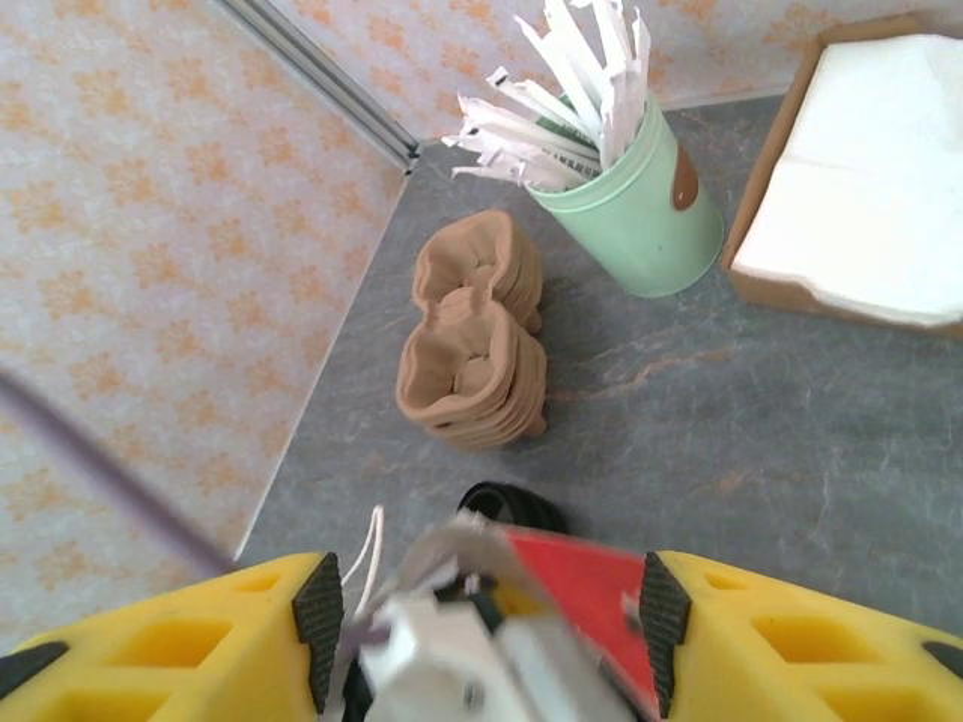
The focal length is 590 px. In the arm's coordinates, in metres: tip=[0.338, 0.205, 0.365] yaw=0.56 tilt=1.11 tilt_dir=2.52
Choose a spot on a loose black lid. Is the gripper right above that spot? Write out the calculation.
Loose black lid: at (504, 504)
Where the gripper would land: (856, 661)
Gap right in the picture ~ -0.204 m
Gap up in the picture ~ 0.113 m
Picture right, in the arm's axes = (cos(yaw), sin(yaw)) = (cos(0.56), sin(0.56)) = (0.847, 0.531)
Picture up, in the arm's axes = (-sin(yaw), cos(yaw)) = (-0.531, 0.847)
Move = gap right * picture right + gap up * picture up = -0.204 * (0.847, 0.531) + 0.113 * (-0.531, 0.847) = (-0.233, -0.013) m
Target = tip + move = (0.338, 0.205) + (-0.233, -0.013) = (0.105, 0.192) m
Distance to move = sqrt((-0.233)**2 + (-0.013)**2) = 0.233 m
Lined up (within 0.02 m)? 0.233 >= 0.02, so no
